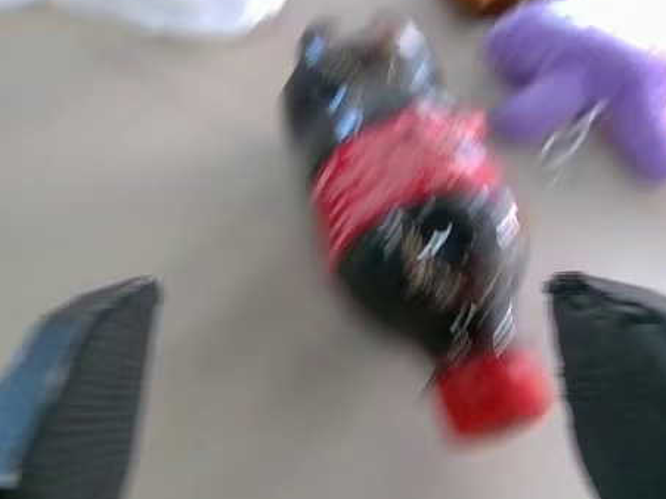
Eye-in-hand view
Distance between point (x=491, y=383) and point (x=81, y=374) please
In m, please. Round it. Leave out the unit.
0.10
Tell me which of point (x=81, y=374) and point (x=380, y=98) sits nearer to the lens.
point (x=81, y=374)
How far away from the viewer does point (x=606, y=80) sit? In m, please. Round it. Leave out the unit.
0.25
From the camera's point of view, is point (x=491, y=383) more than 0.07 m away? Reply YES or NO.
YES
